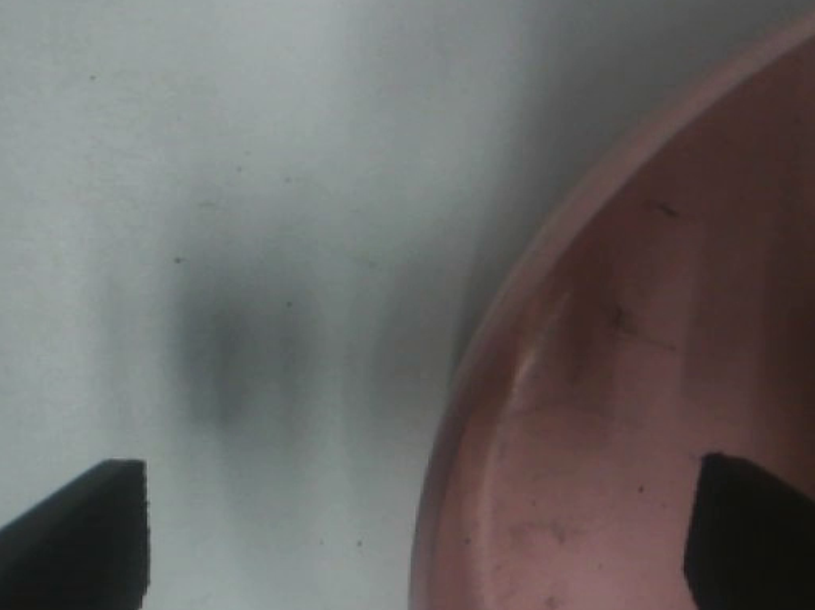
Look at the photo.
fingertip move to the pink plate at (676, 358) (millimeters; positive means right and down and forward): 50, -9, 38
